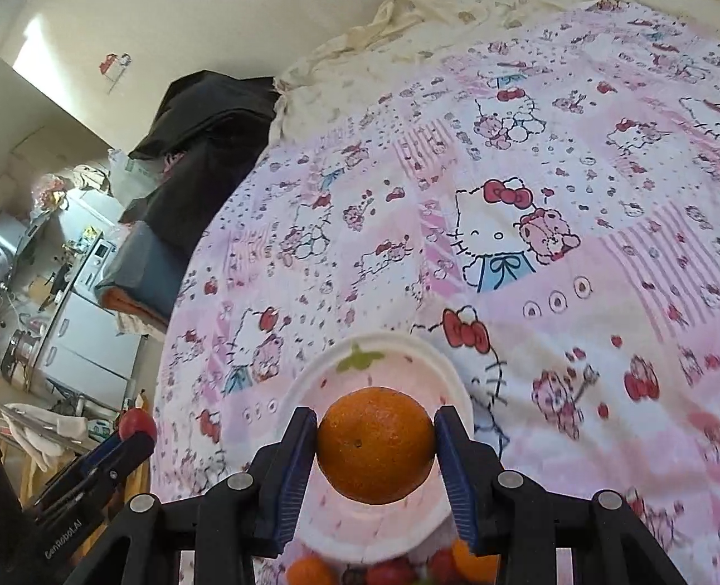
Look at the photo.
How far apart, point to point, are point column 568, row 276 and point column 402, row 60 in cm? Number only. Answer: 82.3
From where the camera stands, is point column 595, row 184 or point column 402, row 60 closer? Answer: point column 595, row 184
Depth-wise, which is further back, point column 256, row 44 or point column 229, row 398? Answer: point column 256, row 44
How far does the camera sit from point column 237, row 331 in cm? Number only. Answer: 45.9
More than 20 centimetres between the camera and point column 431, row 132? Answer: Yes.
Distance of point column 568, row 276 from camera < 9.8 centimetres? Answer: No.
Find the distance between point column 256, row 44 and point column 229, row 398. Answer in cm. Number only. Answer: 143.7
